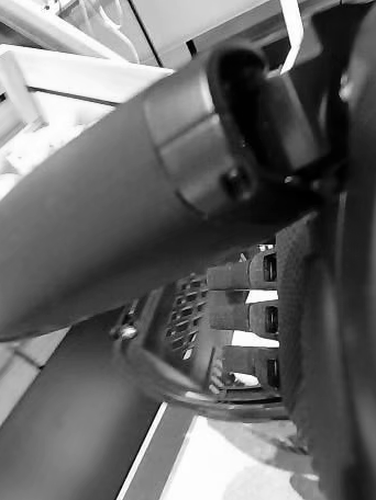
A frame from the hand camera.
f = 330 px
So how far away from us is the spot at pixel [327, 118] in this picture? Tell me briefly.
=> 54 millimetres, roughly.
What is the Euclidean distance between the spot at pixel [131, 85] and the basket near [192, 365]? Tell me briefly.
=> Just about 412 millimetres.
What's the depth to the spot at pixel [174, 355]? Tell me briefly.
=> The depth is 416 millimetres.
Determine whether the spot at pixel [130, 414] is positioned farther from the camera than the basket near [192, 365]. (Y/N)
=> Y.
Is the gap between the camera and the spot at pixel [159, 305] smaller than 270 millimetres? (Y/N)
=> N.
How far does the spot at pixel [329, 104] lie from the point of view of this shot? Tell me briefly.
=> Somewhere near 54 millimetres.
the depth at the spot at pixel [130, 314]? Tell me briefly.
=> 396 millimetres or so.
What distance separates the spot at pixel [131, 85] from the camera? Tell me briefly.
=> About 513 millimetres from the camera.
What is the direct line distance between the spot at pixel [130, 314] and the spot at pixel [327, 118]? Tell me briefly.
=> Roughly 368 millimetres.
